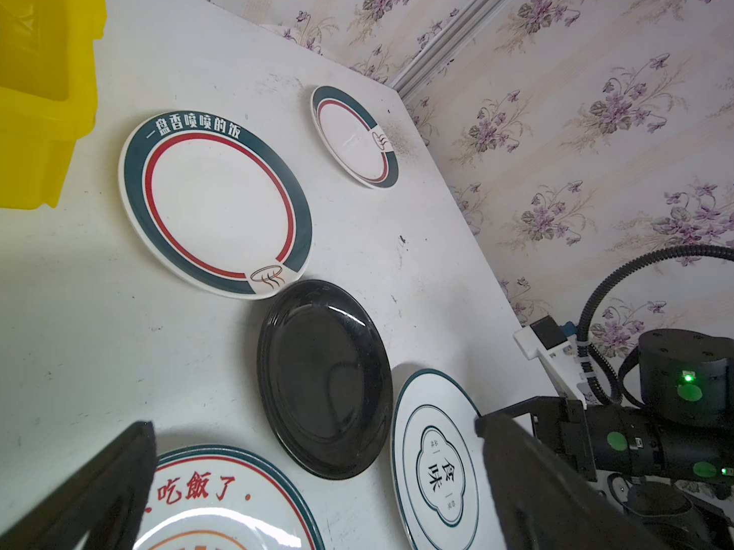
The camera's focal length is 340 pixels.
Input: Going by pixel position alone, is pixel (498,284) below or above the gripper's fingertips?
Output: above
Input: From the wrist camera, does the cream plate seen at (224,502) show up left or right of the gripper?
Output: left
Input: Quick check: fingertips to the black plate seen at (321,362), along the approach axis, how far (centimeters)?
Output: 16.4 centimeters
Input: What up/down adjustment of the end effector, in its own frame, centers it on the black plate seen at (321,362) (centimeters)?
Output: 13.5 centimeters down
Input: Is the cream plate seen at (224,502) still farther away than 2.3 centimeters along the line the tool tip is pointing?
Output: yes
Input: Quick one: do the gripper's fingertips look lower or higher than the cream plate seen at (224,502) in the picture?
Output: higher
